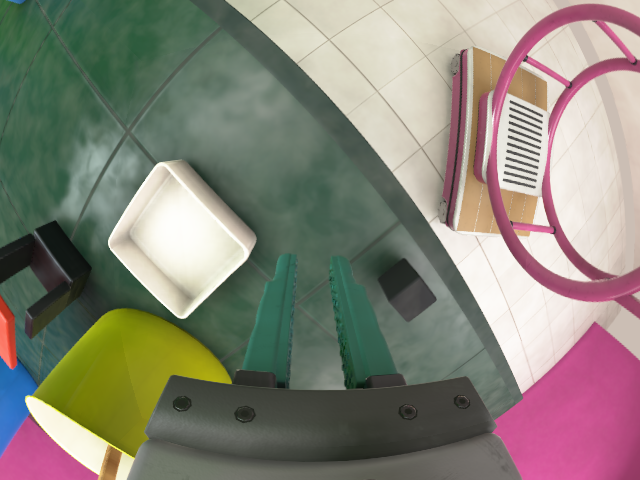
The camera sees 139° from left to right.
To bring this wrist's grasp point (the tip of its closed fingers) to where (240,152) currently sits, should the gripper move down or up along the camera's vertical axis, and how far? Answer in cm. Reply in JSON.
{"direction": "up", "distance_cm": 10.2}

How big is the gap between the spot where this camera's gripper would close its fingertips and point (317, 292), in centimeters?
13.2

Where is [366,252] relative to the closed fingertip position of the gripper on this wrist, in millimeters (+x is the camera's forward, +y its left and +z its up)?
(112, -54, 4)

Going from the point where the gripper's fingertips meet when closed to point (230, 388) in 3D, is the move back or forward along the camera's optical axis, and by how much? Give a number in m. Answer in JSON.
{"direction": "back", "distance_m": 0.114}

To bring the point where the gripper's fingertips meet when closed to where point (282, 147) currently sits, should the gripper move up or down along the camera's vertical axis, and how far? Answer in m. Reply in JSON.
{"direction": "up", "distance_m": 0.105}

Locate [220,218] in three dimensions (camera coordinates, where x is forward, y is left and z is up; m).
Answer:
(0.219, 0.087, 0.019)

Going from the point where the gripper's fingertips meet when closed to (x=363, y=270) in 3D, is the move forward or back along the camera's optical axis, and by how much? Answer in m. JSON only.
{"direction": "forward", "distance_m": 0.119}

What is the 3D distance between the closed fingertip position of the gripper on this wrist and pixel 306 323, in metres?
0.163

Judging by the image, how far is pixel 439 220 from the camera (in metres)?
1.099

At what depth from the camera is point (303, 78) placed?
0.218 metres

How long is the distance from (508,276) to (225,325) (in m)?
1.572

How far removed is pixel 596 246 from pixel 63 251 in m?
2.759

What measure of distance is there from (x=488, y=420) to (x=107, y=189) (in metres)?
0.368

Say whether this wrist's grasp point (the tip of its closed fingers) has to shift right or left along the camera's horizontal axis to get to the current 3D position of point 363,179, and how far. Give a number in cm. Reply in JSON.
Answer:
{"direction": "right", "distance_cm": 4.7}

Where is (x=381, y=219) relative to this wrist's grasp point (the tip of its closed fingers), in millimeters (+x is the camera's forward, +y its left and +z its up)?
(100, -68, 38)

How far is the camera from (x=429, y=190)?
1.088 metres

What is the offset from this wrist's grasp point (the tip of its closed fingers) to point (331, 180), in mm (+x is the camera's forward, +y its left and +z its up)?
(85, -16, 75)

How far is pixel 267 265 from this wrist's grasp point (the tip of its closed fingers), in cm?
12.4

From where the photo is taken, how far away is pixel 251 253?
0.274 m

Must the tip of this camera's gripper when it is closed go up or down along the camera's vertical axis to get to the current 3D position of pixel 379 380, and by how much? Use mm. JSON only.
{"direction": "down", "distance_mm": 25}
